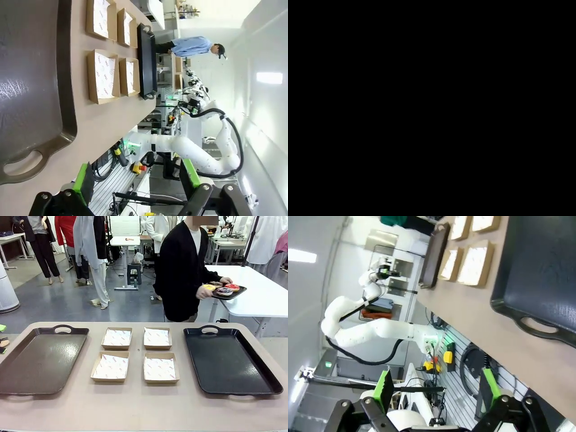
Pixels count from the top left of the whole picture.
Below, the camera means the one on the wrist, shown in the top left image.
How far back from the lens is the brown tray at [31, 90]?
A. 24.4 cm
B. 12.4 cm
A. 24.4 cm
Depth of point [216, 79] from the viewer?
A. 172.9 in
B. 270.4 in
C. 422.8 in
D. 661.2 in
A. 172.9 in
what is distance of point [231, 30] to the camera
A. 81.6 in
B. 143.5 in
B. 143.5 in
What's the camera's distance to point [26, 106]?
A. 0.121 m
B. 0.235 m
B. 0.235 m
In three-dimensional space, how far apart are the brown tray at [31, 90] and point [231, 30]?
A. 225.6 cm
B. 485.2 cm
B. 485.2 cm
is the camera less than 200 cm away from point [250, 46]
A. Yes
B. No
B. No
